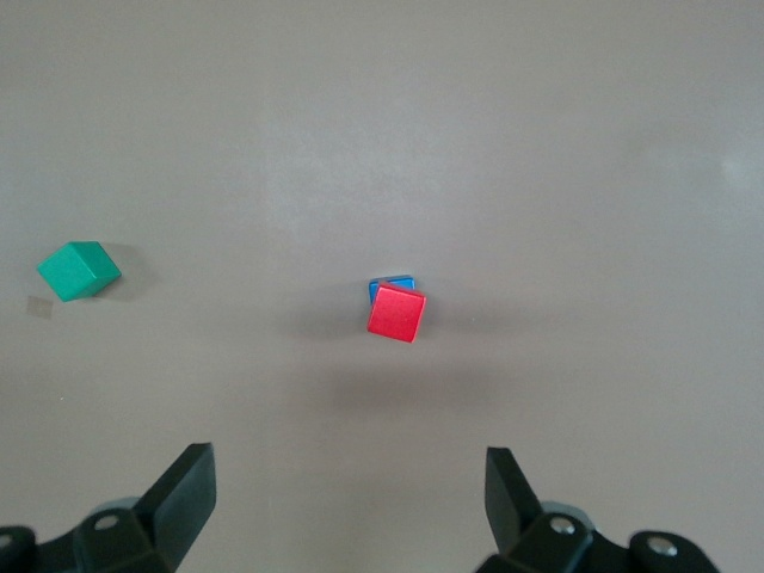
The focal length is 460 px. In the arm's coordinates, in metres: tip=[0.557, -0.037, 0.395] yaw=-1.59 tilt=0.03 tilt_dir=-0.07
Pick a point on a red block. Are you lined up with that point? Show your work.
Red block: at (396, 314)
Going straight down, the gripper lands at: (371, 322)
Offset right in the picture ≈ 0.027 m
Offset up in the picture ≈ 0.008 m
Picture right, in the arm's axes = (cos(yaw), sin(yaw)) = (cos(-1.59), sin(-1.59)) = (-0.019, -1.000)
Picture up, in the arm's axes = (-sin(yaw), cos(yaw)) = (1.000, -0.019)
Move = offset right * picture right + offset up * picture up = 0.027 * (-0.019, -1.000) + 0.008 * (1.000, -0.019) = (0.007, -0.027) m
Target = tip + move = (0.557, -0.037) + (0.007, -0.027) = (0.564, -0.064) m
Length of the move = sqrt(0.007^2 + (-0.027)^2) = 0.028 m
Lined up (within 0.02 m)? 0.028 >= 0.02, so no
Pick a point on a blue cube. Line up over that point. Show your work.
Blue cube: at (407, 283)
Going straight down, the gripper lands at: (371, 322)
Offset right in the picture ≈ 0.040 m
Offset up in the picture ≈ 0.035 m
Picture right, in the arm's axes = (cos(yaw), sin(yaw)) = (cos(-1.59), sin(-1.59)) = (-0.019, -1.000)
Picture up, in the arm's axes = (-sin(yaw), cos(yaw)) = (1.000, -0.019)
Move = offset right * picture right + offset up * picture up = 0.040 * (-0.019, -1.000) + 0.035 * (1.000, -0.019) = (0.034, -0.041) m
Target = tip + move = (0.557, -0.037) + (0.034, -0.041) = (0.591, -0.078) m
Length of the move = sqrt(0.034^2 + (-0.041)^2) = 0.053 m
Lined up already (within 0.02 m)? 0.053 >= 0.02, so no
